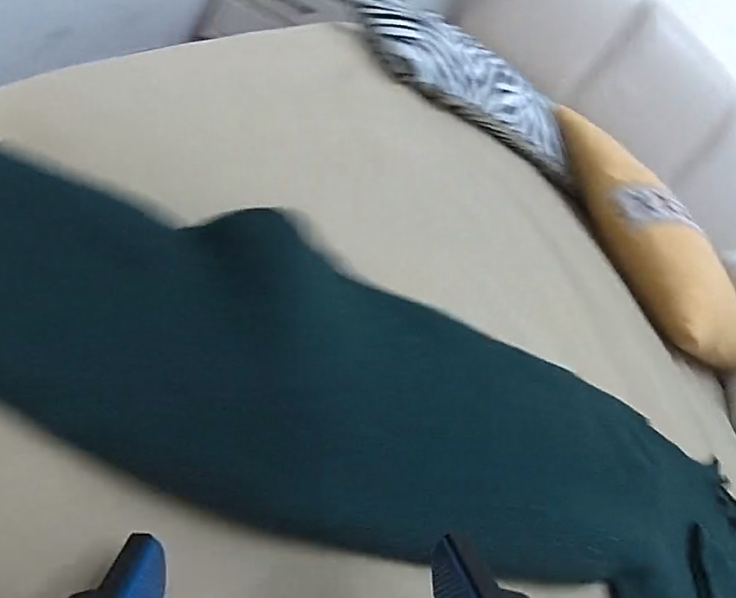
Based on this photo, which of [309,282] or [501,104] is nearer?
[309,282]

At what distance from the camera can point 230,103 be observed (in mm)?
301

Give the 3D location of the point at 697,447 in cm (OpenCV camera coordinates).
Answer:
(33.3, 12.8, 43.6)

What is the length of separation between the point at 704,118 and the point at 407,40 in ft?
4.51

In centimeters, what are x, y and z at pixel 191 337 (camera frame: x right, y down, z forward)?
(-5.2, 1.1, 15.0)

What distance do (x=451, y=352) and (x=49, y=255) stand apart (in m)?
0.15

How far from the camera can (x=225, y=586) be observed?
0.12m

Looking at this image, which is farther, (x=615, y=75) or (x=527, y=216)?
(x=615, y=75)

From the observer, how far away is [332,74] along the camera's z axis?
1.473 ft

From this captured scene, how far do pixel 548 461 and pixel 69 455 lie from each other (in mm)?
188

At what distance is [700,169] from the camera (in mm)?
1461

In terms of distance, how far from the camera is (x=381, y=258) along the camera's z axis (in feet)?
0.90

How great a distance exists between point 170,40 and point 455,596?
1.59 m

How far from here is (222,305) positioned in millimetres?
160

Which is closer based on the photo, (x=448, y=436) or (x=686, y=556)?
(x=448, y=436)

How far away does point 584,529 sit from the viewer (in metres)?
0.20

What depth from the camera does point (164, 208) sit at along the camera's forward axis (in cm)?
20.5
